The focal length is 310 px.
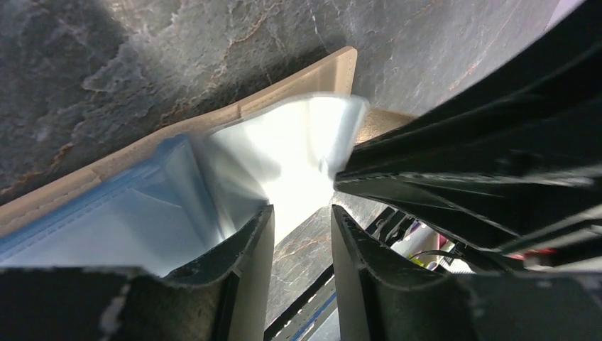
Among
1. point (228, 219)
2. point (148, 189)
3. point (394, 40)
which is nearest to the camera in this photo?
point (148, 189)

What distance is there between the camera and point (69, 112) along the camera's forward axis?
71 mm

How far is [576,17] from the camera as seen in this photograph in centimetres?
9.3

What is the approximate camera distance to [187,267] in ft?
0.244

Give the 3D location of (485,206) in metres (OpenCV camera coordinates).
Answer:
(0.073, 0.014, 0.124)

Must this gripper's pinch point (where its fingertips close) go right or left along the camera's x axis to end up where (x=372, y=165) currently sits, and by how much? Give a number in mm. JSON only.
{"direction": "right", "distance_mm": 31}

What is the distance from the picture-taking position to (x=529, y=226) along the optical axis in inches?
4.56

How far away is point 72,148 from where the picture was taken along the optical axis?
7.6cm

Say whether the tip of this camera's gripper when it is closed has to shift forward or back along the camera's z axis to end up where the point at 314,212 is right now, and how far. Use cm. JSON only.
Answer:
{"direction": "forward", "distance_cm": 4.8}

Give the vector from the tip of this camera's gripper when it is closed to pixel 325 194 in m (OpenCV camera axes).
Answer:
(0.013, -0.005, 0.030)

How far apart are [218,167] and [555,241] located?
0.128 m

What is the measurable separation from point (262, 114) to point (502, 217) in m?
0.102

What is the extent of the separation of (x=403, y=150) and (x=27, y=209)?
124mm

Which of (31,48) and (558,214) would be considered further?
(558,214)

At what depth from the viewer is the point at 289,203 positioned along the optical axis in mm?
157

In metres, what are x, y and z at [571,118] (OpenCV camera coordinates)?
(0.074, -0.015, 0.085)

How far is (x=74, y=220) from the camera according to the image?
0.077 meters

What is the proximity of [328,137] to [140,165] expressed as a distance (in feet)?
0.242

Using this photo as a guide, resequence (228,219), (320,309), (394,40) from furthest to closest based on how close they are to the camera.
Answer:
(320,309), (394,40), (228,219)

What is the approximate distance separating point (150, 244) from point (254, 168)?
0.045 meters

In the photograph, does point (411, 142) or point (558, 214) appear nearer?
point (558, 214)

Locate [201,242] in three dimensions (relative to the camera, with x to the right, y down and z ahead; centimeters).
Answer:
(-4.0, 2.7, 11.8)

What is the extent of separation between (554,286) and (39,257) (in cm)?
10.3

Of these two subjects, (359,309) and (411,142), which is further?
(411,142)

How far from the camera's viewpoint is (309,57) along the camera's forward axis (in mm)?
119

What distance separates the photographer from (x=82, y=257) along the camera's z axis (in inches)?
3.27

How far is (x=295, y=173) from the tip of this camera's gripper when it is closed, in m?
0.020
